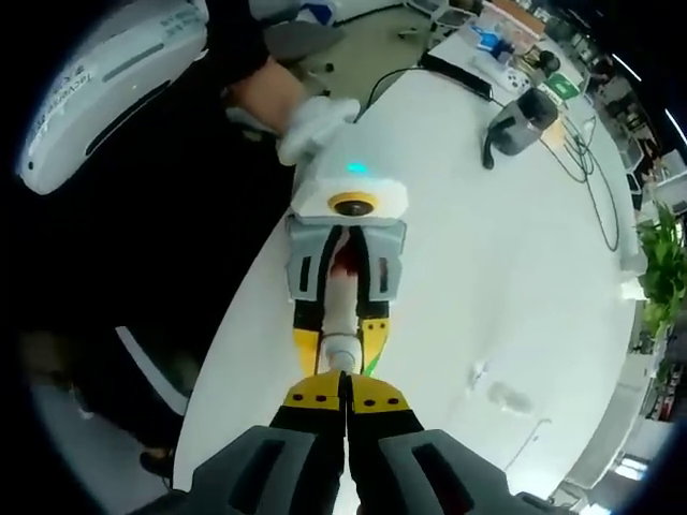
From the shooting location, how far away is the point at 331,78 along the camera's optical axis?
3.874 ft

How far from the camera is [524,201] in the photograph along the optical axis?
0.288 m

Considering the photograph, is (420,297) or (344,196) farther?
(420,297)

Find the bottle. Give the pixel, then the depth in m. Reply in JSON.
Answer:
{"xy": [339, 295], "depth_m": 0.233}

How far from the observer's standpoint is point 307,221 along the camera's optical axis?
16.0 cm

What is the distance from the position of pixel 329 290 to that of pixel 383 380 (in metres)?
0.122

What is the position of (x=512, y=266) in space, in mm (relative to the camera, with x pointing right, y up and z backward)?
(227, -3, -270)

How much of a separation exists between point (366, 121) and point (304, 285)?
241mm

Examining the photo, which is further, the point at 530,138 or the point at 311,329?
the point at 530,138

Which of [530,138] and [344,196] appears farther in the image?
[530,138]

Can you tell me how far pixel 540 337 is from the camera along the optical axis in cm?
26.7

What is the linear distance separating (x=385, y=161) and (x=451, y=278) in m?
0.190

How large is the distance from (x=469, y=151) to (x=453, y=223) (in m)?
0.131

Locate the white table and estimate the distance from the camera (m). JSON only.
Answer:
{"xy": [505, 279], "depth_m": 0.266}

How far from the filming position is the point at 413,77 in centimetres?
29.2

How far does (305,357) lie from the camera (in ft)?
0.527

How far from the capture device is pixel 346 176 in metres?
0.103

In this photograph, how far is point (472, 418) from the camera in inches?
9.48

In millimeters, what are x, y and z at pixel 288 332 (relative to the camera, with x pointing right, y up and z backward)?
(-68, -70, -223)
